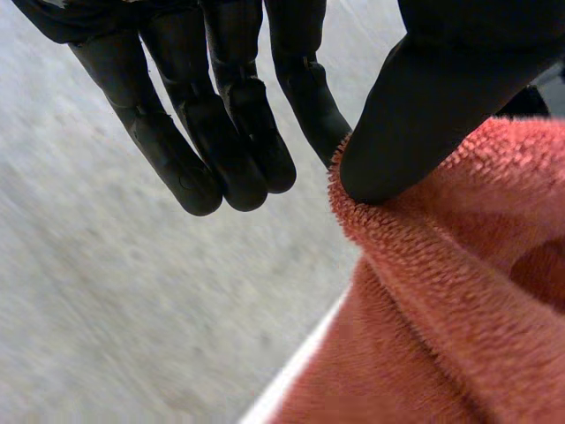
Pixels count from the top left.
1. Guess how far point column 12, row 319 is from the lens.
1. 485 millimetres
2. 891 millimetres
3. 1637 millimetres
1
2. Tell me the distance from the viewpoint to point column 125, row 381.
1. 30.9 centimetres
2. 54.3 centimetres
2
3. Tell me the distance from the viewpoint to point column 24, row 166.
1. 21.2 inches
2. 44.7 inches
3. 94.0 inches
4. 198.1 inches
1
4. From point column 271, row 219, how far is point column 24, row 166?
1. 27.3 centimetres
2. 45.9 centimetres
2
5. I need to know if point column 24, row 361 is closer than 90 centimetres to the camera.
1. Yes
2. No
1
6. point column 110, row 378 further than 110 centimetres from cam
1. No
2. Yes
1
